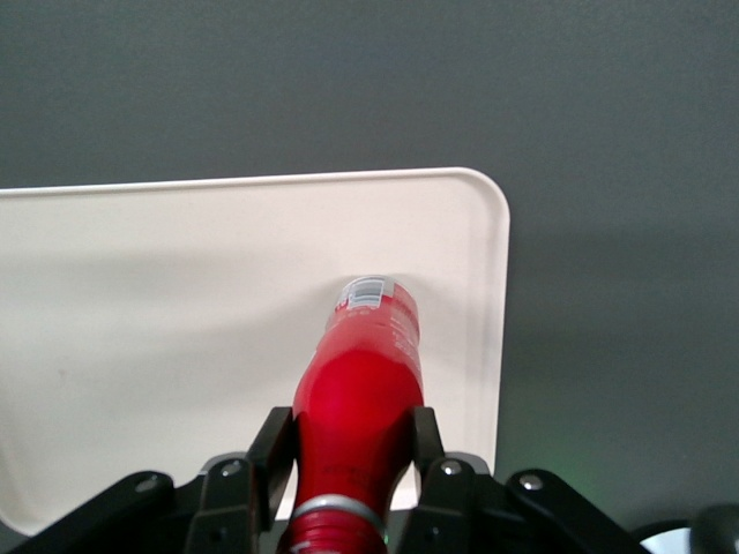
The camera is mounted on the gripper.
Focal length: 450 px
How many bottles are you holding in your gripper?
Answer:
I am holding one bottle.
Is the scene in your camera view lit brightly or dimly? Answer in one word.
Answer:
Dimly
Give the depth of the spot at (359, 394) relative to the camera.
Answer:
Looks like 5.3 in.
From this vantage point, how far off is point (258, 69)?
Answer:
Somewhere near 9.8 in.
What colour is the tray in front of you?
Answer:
Off-white
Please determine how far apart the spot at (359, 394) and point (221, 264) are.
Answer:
Best guess: 7.2 in.
